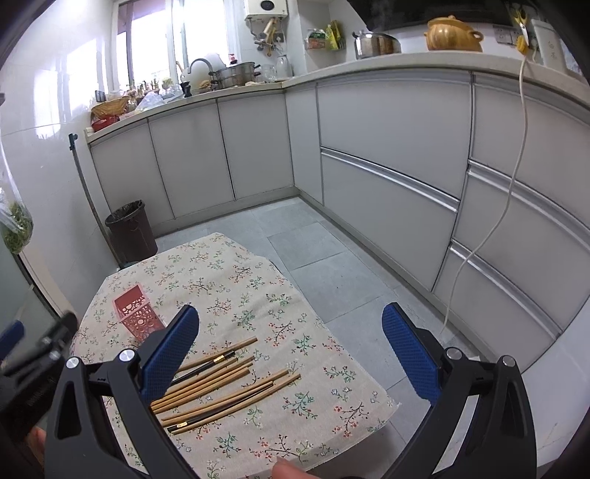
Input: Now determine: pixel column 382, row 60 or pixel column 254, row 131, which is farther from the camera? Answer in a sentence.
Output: Looking at pixel column 382, row 60 and pixel column 254, row 131, the one further back is pixel column 254, row 131.
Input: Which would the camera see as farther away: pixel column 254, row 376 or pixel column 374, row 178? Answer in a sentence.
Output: Measured from the camera, the farther of pixel column 254, row 376 and pixel column 374, row 178 is pixel column 374, row 178.
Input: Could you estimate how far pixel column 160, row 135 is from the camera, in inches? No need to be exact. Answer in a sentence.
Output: The z-distance from the camera to pixel column 160, row 135 is 39 in.
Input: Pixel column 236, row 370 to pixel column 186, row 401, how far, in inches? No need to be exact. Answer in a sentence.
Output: As the crow flies, pixel column 236, row 370 to pixel column 186, row 401 is 4 in.
